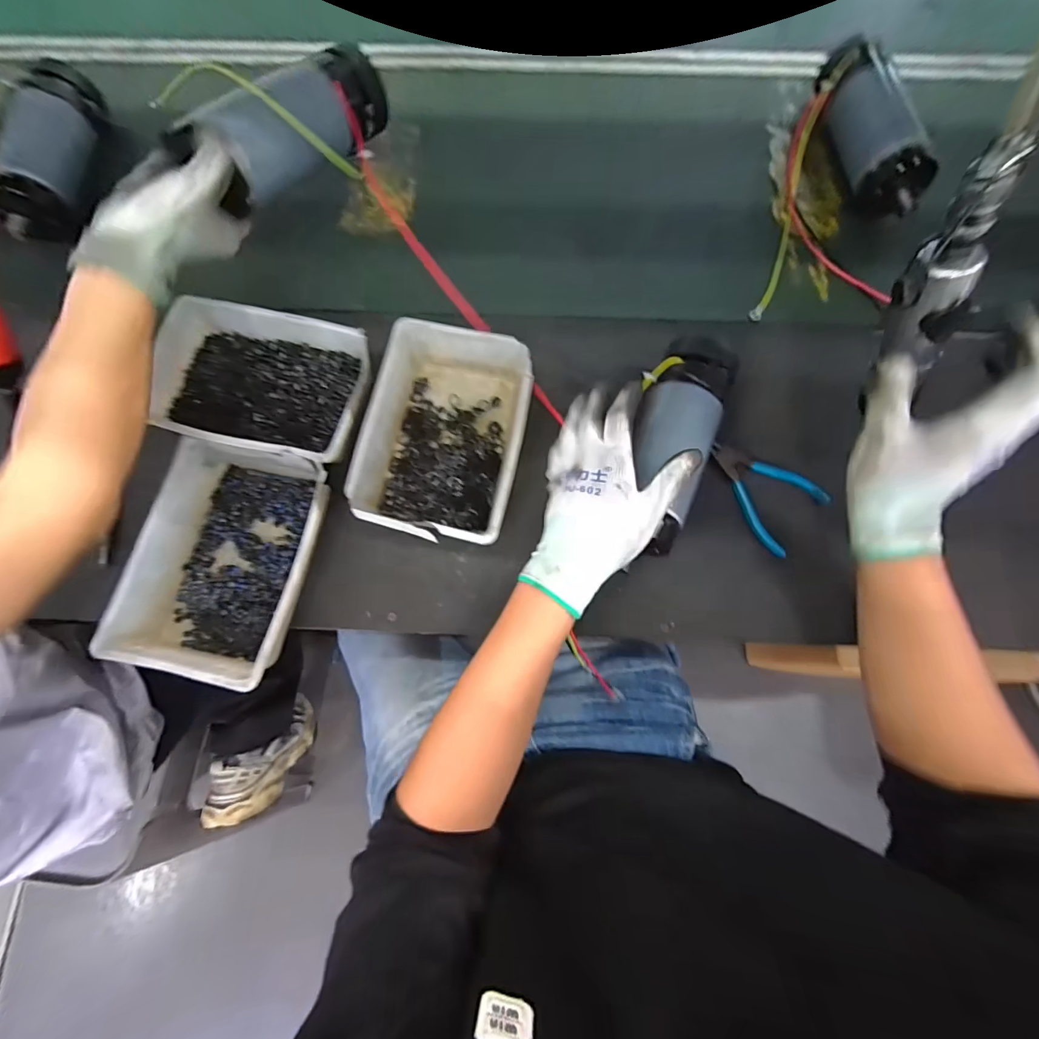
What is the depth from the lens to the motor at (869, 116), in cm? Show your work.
Edge pixels: (839, 45), (904, 215)
True size across the view ≈ 22.2 cm
Size in the image = sqrt((904 - 839)^2 + (215 - 45)^2) = 182 px
Focal length ≈ 450 px
Depth = focal length * true size / size in the image = 450 * 22.2 / 182 = 54.9 cm
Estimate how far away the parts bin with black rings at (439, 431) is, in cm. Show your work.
Edge pixels: (470, 330), (414, 535)
True size across the view ≈ 20.8 cm
Size in the image = sqrt((470 - 414)^2 + (535 - 330)^2) = 213 px
Depth = focal length * true size / size in the image = 450 * 20.8 / 213 = 43.9 cm
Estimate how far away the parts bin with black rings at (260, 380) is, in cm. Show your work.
Edge pixels: (154, 355), (362, 399)
True size across the view ≈ 21.4 cm
Size in the image = sqrt((362 - 154)^2 + (399 - 355)^2) = 213 px
Depth = focal length * true size / size in the image = 450 * 21.4 / 213 = 45.2 cm
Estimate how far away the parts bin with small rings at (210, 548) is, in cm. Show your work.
Edge pixels: (252, 452), (177, 676)
True size across the view ≈ 21.5 cm
Size in the image = sqrt((252 - 177)^2 + (676 - 452)^2) = 236 px
Depth = focal length * true size / size in the image = 450 * 21.5 / 236 = 41.0 cm
